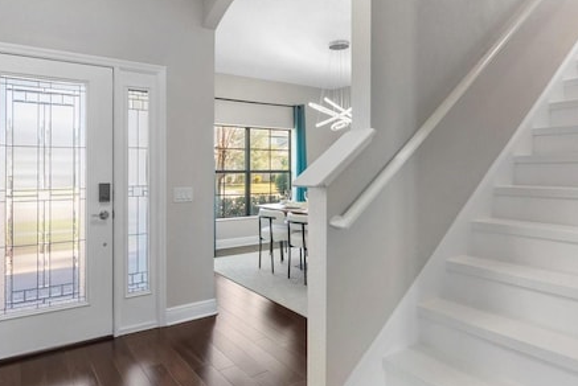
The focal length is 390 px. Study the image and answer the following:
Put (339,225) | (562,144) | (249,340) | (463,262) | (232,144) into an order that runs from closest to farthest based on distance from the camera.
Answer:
(339,225), (463,262), (562,144), (249,340), (232,144)

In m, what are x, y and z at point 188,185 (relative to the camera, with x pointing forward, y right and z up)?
(3.19, -0.84, 0.06)

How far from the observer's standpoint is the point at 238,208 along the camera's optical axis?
22.5 feet

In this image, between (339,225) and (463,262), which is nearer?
(339,225)

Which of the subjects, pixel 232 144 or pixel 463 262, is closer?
pixel 463 262

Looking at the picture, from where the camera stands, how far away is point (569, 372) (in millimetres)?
1495

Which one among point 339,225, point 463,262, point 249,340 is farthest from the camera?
point 249,340

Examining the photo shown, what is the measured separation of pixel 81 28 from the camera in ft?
8.65

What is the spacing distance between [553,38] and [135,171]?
302 centimetres

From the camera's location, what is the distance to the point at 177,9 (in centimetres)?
307

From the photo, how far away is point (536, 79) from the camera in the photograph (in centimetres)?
260

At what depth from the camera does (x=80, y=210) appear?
2.68 meters

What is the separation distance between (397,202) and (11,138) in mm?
2415

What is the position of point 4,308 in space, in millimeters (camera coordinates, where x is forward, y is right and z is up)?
(2427, -1865, -759)

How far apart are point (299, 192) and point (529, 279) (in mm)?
5854

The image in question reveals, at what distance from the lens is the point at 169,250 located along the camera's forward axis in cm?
310

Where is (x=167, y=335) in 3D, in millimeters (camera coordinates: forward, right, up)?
(2901, -924, -1071)

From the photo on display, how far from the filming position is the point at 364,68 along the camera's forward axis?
177cm

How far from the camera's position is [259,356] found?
104 inches

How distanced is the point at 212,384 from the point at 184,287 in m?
1.08

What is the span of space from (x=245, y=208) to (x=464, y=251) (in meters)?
5.03

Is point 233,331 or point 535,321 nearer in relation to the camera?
point 535,321

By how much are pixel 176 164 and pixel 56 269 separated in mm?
1153
